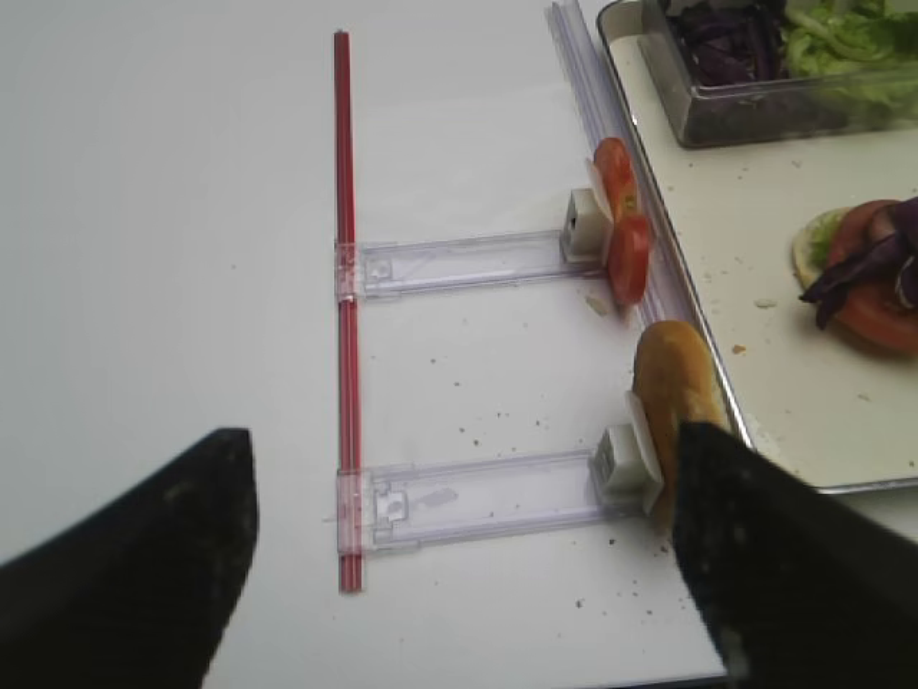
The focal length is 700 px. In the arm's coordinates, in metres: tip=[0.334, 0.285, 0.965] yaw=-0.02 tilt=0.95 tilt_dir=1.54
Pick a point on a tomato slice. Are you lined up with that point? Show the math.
Tomato slice: at (628, 247)
Where the gripper would land if lowered straight down: (455, 651)
Error right in the image ≈ 0.087 m
Error up in the image ≈ 0.174 m
Image right, in the arm's axes = (cos(yaw), sin(yaw)) = (cos(-0.02), sin(-0.02)) = (1.000, -0.020)
Image up, in the arm's axes = (-sin(yaw), cos(yaw)) = (0.020, 1.000)
Move = error right * image right + error up * image up = 0.087 * (1.000, -0.020) + 0.174 * (0.020, 1.000) = (0.090, 0.172) m
New position = tip + move = (0.334, 0.285) + (0.090, 0.172) = (0.424, 0.457) m
Distance to move = sqrt(0.090^2 + 0.172^2) = 0.194 m
Lined up (within 0.02 m)? 0.194 >= 0.02, so no
